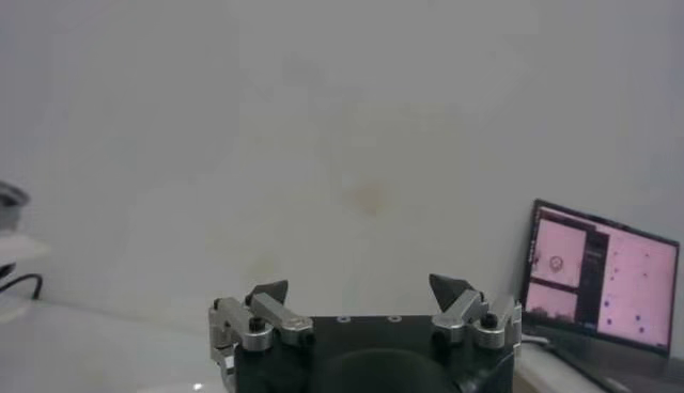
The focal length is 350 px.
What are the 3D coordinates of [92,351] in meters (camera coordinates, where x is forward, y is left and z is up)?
(0.498, 0.361, -0.213)

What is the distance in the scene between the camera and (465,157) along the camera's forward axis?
690mm

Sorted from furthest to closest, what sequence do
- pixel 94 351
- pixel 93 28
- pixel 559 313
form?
pixel 559 313, pixel 93 28, pixel 94 351

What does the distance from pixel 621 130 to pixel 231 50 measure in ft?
2.660

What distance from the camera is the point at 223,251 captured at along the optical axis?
0.630 meters

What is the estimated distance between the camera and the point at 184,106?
24.59 inches

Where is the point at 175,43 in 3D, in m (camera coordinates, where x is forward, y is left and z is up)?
(0.622, 0.301, 0.285)

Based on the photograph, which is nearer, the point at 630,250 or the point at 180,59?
the point at 180,59

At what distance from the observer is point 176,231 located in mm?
617

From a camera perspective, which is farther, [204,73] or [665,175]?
[665,175]

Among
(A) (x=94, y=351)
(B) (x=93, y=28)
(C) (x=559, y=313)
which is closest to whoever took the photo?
(A) (x=94, y=351)

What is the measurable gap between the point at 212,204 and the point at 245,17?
34.1 centimetres

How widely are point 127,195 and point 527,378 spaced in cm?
69.3

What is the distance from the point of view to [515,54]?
2.280 feet

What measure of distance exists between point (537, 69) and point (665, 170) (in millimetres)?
375

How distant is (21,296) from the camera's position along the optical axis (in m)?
0.584

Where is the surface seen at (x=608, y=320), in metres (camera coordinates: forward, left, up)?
(0.706, -0.535, -0.239)

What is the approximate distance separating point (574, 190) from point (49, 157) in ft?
3.283

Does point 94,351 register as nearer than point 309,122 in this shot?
Yes

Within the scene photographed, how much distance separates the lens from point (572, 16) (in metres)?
0.714

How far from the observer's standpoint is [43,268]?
590mm

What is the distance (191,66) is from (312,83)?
0.216 meters

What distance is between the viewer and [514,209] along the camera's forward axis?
712mm
